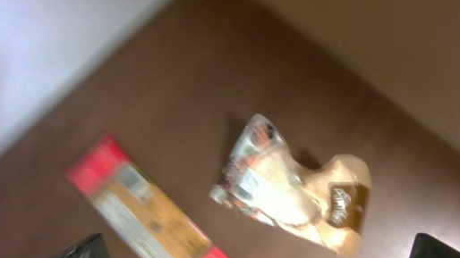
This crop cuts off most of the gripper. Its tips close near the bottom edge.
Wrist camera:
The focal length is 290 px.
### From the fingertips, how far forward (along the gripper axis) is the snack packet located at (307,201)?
10.9 inches

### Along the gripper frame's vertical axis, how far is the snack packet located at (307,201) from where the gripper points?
7.1 inches down

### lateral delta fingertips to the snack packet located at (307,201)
2.5 inches to the right

